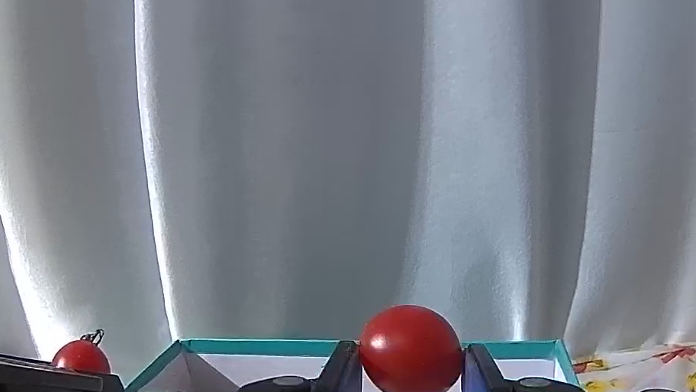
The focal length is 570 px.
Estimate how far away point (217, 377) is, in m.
0.416
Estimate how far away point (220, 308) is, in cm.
45.2
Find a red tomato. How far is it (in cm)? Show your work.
Position in the image: (410, 351)
Edge pixels: (377, 386), (444, 319)
Apparent span = √((444 - 377)² + (386 - 319)²) = 95 px
Physical span ≈ 2.3 cm
Distance from the camera = focal length · physical span / apparent span = 570 · 2.3 / 95 = 13.8 cm
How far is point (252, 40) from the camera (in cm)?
38.7
